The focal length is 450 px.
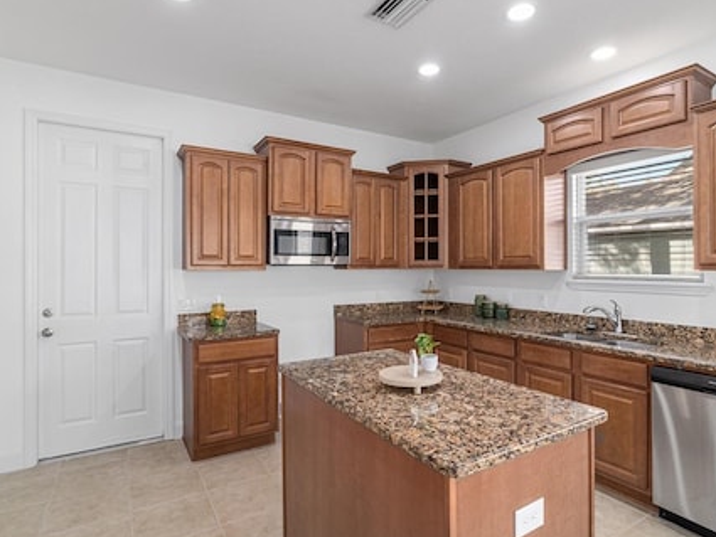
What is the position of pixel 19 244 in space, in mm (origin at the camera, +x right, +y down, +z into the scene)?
(-2453, -172, 3471)

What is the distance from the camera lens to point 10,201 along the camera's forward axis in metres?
3.44

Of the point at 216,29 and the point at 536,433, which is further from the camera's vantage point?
the point at 216,29

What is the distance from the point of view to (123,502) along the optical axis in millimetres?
2921

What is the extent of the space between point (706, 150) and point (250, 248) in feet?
11.0

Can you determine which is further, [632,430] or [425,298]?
[425,298]

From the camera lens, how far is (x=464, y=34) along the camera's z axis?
2.86 m

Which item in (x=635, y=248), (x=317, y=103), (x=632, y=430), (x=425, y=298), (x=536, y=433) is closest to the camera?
(x=536, y=433)

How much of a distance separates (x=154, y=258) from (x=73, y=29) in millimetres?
1722

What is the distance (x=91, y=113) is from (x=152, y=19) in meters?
1.27

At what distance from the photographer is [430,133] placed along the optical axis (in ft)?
16.6

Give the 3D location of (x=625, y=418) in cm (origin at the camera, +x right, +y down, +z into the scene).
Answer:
(164, 91, 263)

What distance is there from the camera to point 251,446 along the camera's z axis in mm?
3743

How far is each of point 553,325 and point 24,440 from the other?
4229 mm

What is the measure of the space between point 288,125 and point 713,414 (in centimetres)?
405

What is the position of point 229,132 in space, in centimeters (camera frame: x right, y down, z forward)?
(-116, -125, 422)

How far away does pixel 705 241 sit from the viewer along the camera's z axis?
8.37ft

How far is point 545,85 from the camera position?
11.9ft

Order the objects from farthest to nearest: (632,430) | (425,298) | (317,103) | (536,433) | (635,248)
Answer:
(425,298), (317,103), (635,248), (632,430), (536,433)

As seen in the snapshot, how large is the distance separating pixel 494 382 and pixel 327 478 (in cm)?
81

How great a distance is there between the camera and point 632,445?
8.54 ft

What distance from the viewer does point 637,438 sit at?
257 cm
